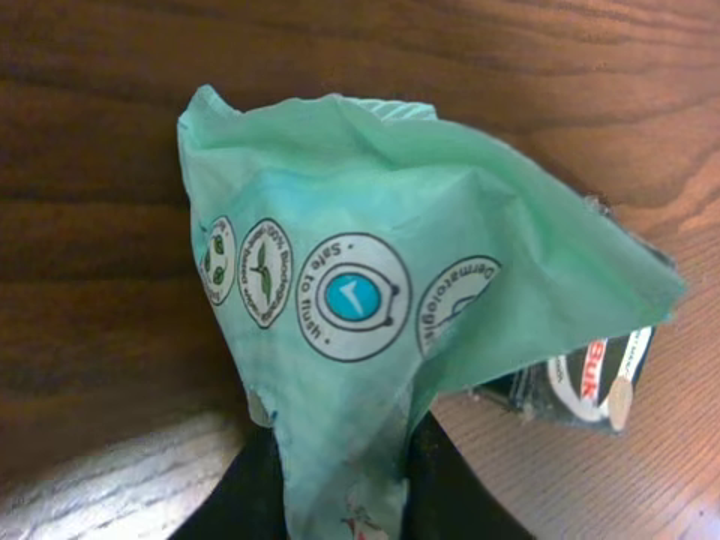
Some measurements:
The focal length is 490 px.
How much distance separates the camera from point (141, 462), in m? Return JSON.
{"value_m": 0.093}

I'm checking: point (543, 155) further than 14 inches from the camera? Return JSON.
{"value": false}

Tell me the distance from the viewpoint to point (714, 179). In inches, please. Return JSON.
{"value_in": 9.7}

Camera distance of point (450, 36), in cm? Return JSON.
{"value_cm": 12.9}

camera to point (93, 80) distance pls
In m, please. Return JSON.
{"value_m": 0.080}

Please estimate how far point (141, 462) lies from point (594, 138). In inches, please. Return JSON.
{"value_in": 6.8}

